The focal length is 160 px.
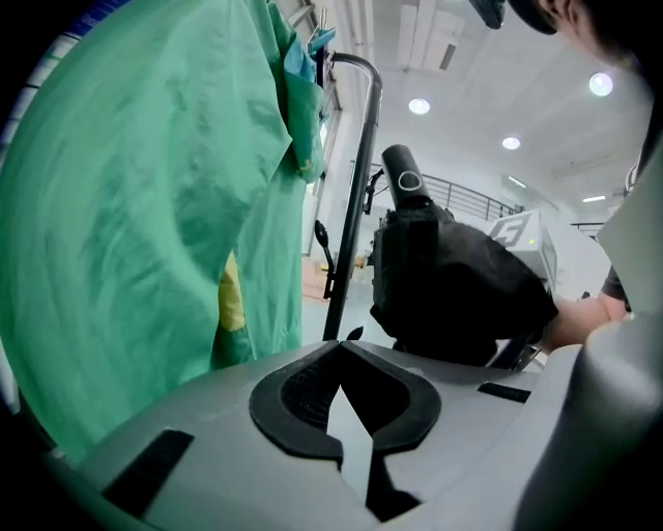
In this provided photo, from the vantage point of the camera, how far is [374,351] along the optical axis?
0.287ft

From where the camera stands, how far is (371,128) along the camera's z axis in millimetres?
190

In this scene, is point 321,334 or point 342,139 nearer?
point 321,334

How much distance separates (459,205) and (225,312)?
5.798 m

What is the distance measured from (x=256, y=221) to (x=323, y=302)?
2.713 m

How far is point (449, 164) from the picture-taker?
370.0 centimetres

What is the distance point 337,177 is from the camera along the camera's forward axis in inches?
138.80

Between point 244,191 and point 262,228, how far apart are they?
0.146 meters

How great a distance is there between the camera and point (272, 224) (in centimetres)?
23.7

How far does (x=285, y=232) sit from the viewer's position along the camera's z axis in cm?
28.3

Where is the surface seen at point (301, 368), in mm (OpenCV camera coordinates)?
(-17, 53, 70)

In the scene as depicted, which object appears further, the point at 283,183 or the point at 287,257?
the point at 287,257

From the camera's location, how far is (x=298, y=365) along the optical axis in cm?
7.3

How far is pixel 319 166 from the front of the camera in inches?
10.65

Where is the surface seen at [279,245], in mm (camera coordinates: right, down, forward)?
(-100, -36, 270)

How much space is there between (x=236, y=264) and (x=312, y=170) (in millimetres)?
226

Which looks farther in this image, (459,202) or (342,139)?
(459,202)
